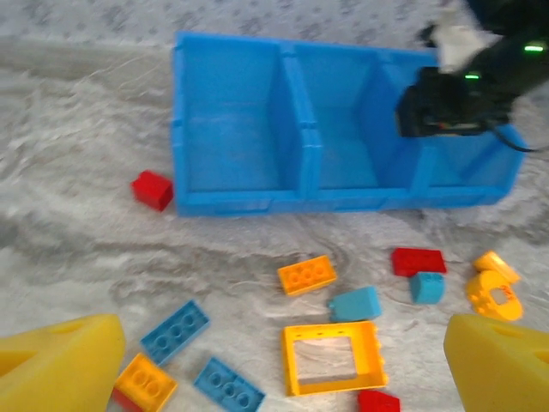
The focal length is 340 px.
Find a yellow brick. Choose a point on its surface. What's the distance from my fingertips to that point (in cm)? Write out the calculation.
Where the fingertips would meet: at (283, 333), depth: about 9.3 cm
Yellow brick: at (305, 276), depth: about 39.4 cm
Forward = object depth - fingertip depth = 39.4 - 9.3 = 30.1 cm
Right of the fingertips: about 3.0 cm
Down from the fingertips: about 4.7 cm
Distance = sqrt(forward^2 + right^2 + down^2) = sqrt(30.1^2 + 3.0^2 + 4.7^2) = 30.6 cm
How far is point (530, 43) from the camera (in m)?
0.258
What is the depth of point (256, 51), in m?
0.477
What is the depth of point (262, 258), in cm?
41.5
